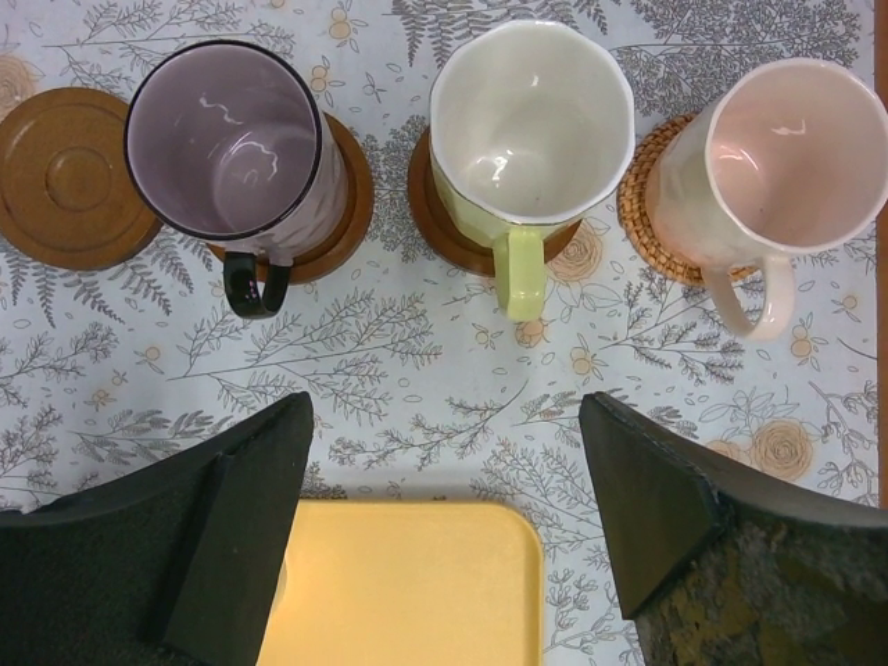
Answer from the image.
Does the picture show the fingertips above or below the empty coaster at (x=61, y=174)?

Below

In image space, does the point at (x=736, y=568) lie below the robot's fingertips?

Yes

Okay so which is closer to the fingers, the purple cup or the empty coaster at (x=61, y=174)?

The purple cup

